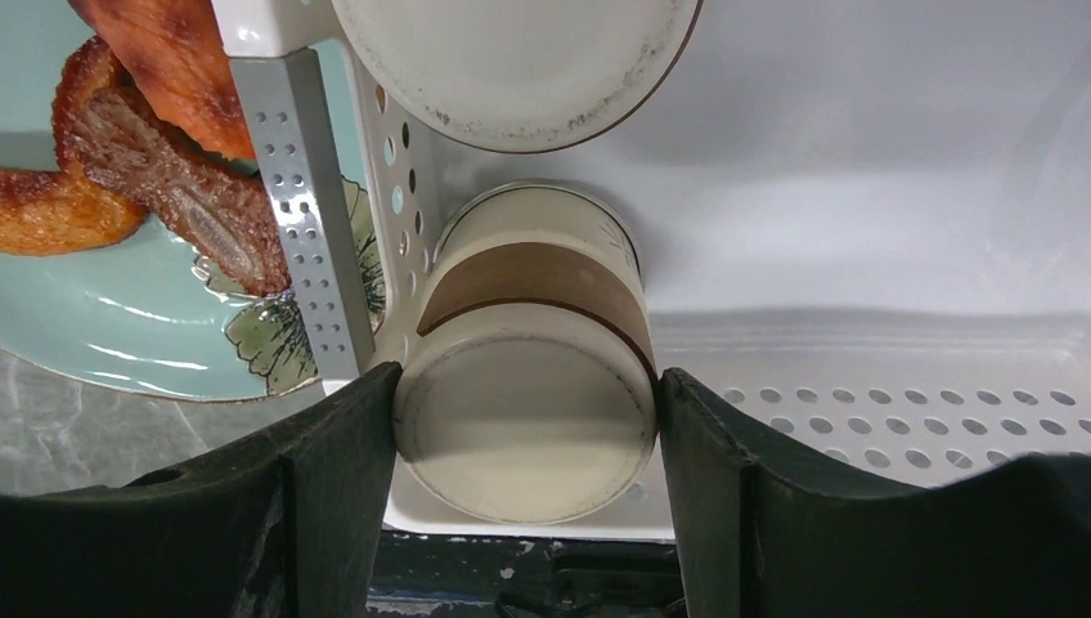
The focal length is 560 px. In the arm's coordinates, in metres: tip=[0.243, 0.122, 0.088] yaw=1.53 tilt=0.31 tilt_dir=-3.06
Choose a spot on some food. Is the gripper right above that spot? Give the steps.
Food: pixel (161, 32)
Where the gripper would land: (534, 376)
Offset right in the picture ≈ -0.104 m
Offset up in the picture ≈ 0.079 m
Picture right, in the arm's axes = (cos(yaw), sin(yaw)) = (cos(1.53), sin(1.53)) = (0.041, 0.999)
Picture up, in the arm's axes = (-sin(yaw), cos(yaw)) = (-0.999, 0.041)
Move = offset right × picture right + offset up × picture up = -0.104 × (0.041, 0.999) + 0.079 × (-0.999, 0.041) = (-0.083, -0.101) m
Goal = tip + move = (0.243, 0.122) + (-0.083, -0.101) = (0.160, 0.021) m
Distance to move = √((-0.083)² + (-0.101)²) = 0.131 m
Lined up (within 0.02 m)? 0.131 ≥ 0.02, so no
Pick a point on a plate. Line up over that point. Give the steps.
Plate: pixel (520, 74)
Where the gripper would land: (534, 376)
Offset right in the picture ≈ 0.000 m
Offset up in the picture ≈ 0.078 m
Picture right, in the arm's axes = (cos(yaw), sin(yaw)) = (cos(1.53), sin(1.53)) = (0.041, 0.999)
Picture up, in the arm's axes = (-sin(yaw), cos(yaw)) = (-0.999, 0.041)
Move = offset right × picture right + offset up × picture up = 0.000 × (0.041, 0.999) + 0.078 × (-0.999, 0.041) = (-0.078, 0.003) m
Goal = tip + move = (0.243, 0.122) + (-0.078, 0.003) = (0.165, 0.125) m
Distance to move = √((-0.078)² + 0.003²) = 0.078 m
Lined up already (within 0.02 m)? 0.078 ≥ 0.02, so no
